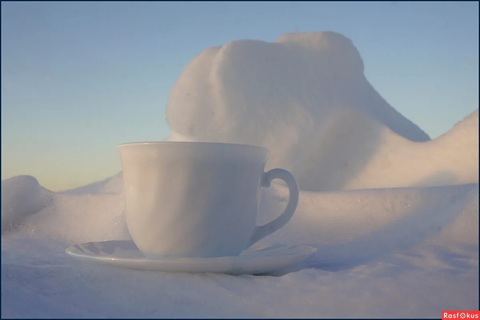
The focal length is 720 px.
**From this photo, how wide is the cup handle (centimeters)?**
Close to 3 cm.

**i need the depth for the cup rim at (189, 142)
In centimeters, please.**
Estimated at 41 cm.

**What would a ruler say the saucer rim at (184, 259) is, lengthwise (centimeters)?**
I'd say 14 cm.

**distance camera the white saucer
In centimeters, please.**
About 38 cm from the camera.

**How much length does the cup handle have (centimeters)?**
Around 5 cm, longest side.

